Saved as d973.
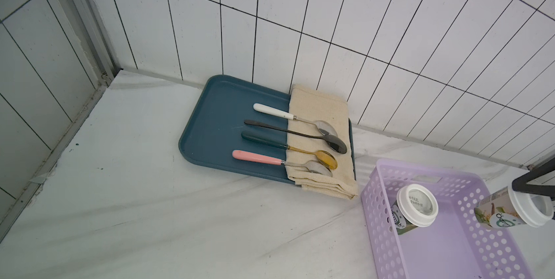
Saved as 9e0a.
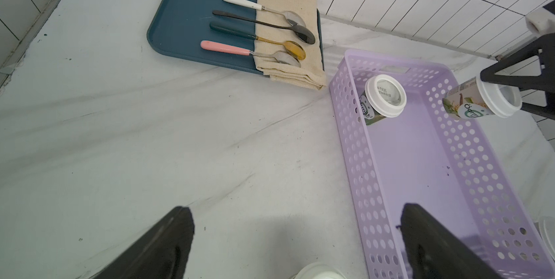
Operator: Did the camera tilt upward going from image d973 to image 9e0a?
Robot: no
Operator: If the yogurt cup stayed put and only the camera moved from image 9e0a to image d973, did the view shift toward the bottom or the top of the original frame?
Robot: the top
